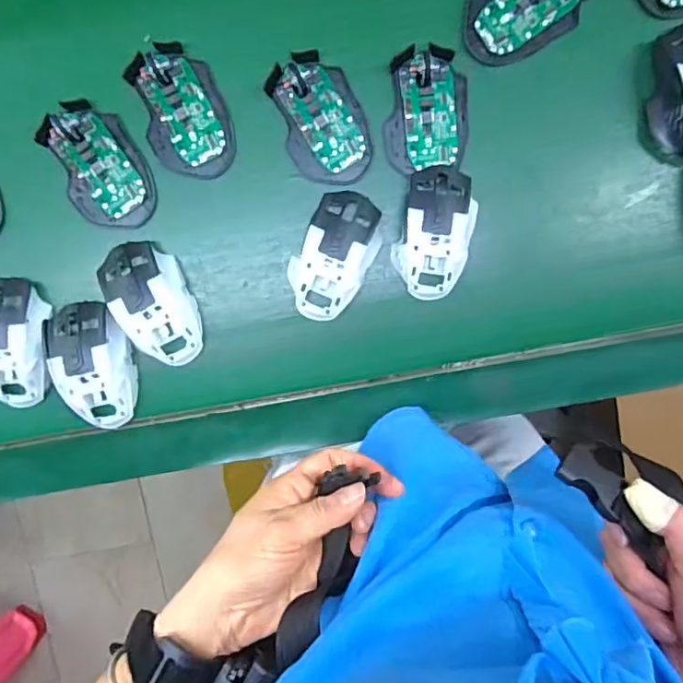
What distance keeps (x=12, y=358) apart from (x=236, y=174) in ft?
0.83

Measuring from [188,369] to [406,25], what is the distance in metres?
0.37

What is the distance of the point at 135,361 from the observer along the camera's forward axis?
0.52 m

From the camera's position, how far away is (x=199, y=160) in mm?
496

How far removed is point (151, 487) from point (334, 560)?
1.06 meters

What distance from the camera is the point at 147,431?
1.737 feet

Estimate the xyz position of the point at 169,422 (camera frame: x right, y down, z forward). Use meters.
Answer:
(-0.164, 0.077, 0.530)

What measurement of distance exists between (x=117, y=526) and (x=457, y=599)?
1.20 metres

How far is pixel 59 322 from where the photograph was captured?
1.642ft

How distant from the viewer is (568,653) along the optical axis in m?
0.19

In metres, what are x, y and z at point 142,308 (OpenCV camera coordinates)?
(-0.172, -0.029, 0.481)

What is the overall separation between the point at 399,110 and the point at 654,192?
24.6 centimetres

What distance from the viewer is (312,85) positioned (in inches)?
19.02

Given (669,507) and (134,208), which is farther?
(134,208)

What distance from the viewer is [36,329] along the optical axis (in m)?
0.49

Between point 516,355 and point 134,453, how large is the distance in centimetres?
37.2

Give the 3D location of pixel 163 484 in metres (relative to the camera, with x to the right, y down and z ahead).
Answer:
(-0.412, 0.330, 1.295)

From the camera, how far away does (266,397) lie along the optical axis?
526 mm

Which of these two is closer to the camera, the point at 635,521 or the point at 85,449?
the point at 635,521

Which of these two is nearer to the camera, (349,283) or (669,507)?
(669,507)

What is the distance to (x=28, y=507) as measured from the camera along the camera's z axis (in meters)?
1.27
